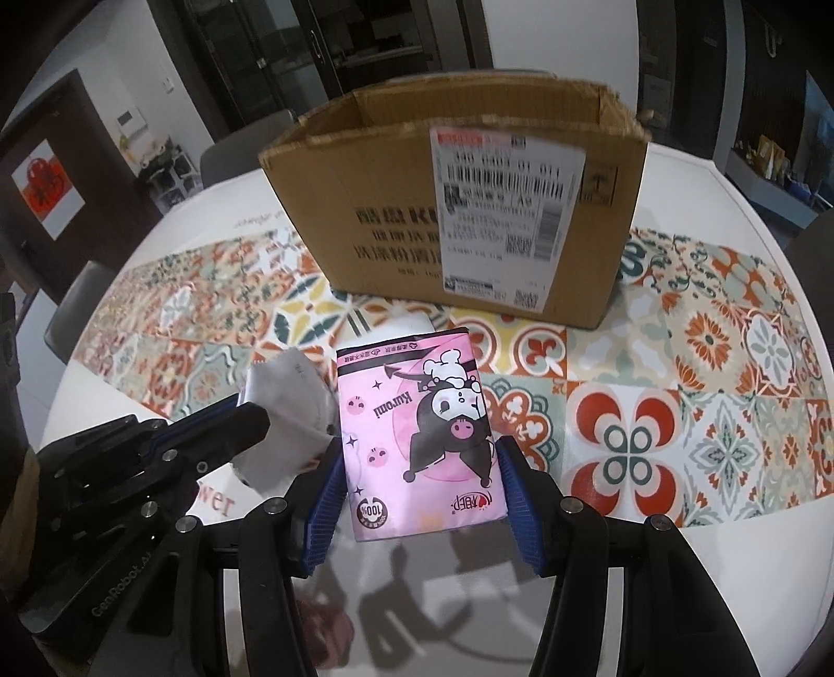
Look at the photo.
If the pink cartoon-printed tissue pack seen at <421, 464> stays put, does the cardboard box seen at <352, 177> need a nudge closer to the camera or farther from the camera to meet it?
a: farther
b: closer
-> b: closer
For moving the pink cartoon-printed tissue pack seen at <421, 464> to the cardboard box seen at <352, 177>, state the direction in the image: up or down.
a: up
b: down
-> a: up
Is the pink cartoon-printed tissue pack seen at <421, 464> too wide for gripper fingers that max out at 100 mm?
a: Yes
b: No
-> b: No
